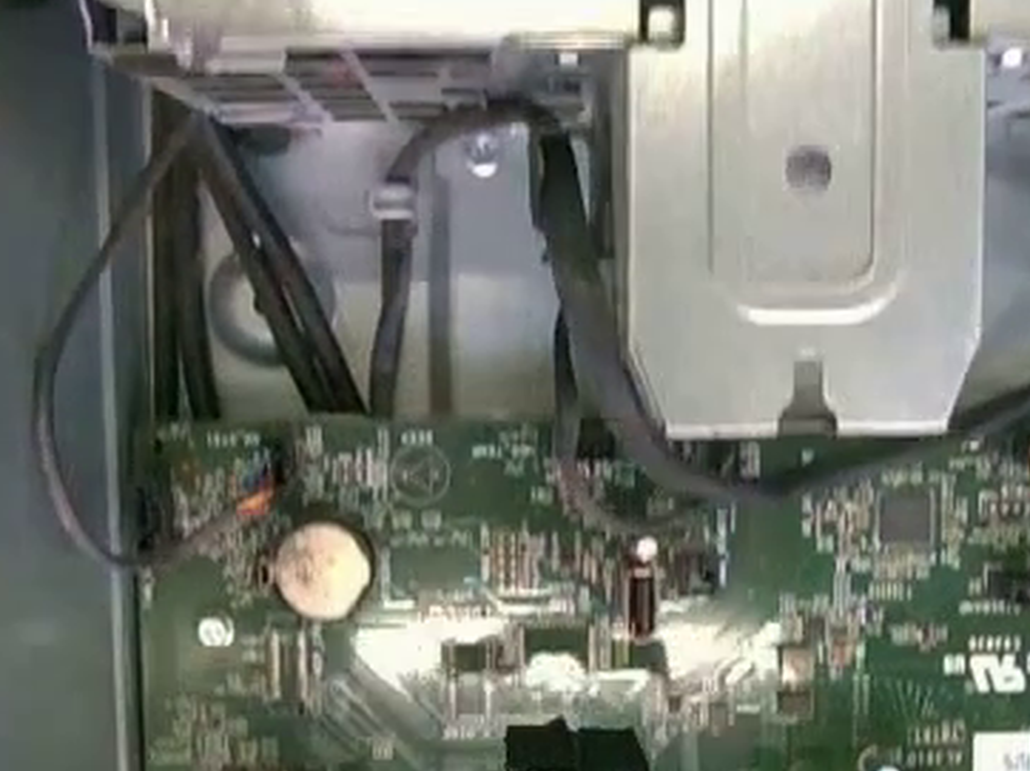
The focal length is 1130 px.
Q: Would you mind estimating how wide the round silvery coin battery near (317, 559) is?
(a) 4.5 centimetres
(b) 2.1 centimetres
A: b
